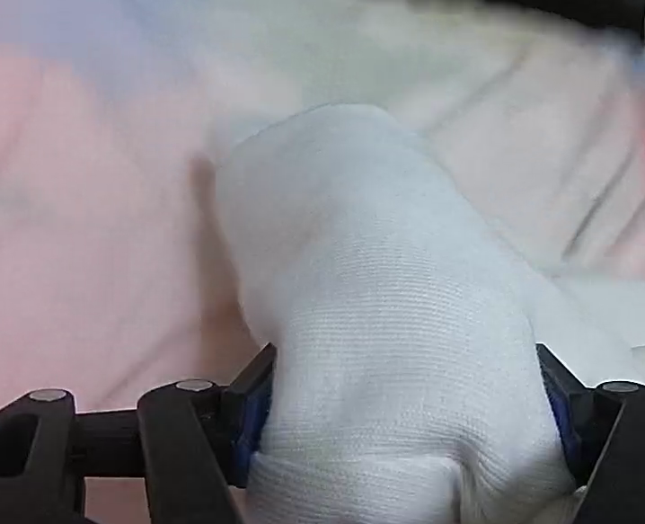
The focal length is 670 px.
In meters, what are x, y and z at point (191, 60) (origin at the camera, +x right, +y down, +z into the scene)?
(-0.072, -0.106, 0.345)

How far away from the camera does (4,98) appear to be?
270mm

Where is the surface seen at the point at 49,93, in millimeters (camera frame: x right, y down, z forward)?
(-127, -73, 283)

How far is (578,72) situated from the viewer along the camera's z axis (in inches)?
21.22

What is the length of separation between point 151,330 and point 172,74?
14.9 cm

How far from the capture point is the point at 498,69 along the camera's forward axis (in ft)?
1.573

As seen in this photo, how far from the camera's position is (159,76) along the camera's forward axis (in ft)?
1.067

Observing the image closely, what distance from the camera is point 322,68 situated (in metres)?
0.396

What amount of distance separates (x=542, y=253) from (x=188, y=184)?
20.8 centimetres

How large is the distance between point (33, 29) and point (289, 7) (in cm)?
18.0

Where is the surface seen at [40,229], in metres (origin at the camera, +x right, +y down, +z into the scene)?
(-0.112, -0.011, 0.250)

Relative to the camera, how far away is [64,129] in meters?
0.280

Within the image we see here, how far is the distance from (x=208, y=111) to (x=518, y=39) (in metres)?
0.318

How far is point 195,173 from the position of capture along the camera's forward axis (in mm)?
306

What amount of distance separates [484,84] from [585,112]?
10.2 cm

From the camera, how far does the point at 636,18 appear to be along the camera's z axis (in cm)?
104.5

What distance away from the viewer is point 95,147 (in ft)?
0.930
